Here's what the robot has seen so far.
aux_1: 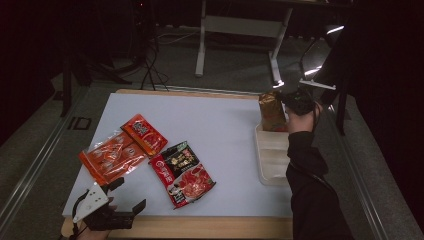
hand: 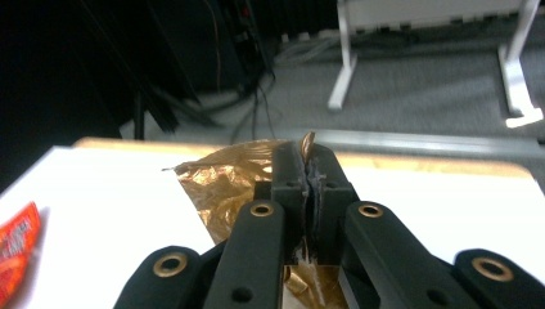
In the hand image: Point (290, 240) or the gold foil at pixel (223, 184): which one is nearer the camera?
point (290, 240)
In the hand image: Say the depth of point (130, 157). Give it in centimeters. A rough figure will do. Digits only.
49
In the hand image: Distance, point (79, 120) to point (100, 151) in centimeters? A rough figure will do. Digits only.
94
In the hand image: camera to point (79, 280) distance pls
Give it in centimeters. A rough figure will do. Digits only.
34
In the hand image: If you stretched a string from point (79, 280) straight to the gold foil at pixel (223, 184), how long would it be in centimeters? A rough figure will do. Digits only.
33
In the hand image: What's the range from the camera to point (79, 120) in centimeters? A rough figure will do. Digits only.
128
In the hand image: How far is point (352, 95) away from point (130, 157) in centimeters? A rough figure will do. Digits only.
123
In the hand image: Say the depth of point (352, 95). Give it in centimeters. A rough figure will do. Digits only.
148
